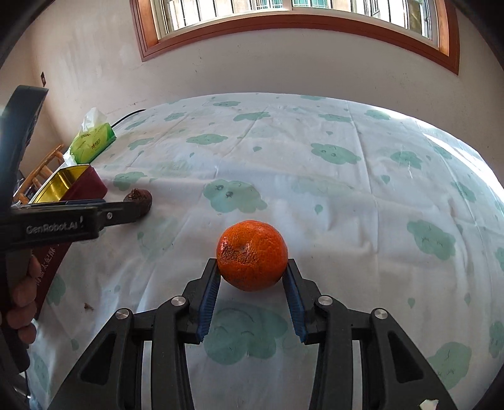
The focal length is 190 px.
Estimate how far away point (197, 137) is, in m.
0.288
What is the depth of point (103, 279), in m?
0.138
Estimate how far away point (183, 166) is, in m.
0.234
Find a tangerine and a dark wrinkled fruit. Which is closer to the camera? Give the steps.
Tangerine: pixel (251, 248), depth ~ 10.1 cm
Dark wrinkled fruit: pixel (142, 197), depth ~ 18.1 cm
Depths: 10.1 < 18.1
Closer to the camera: tangerine
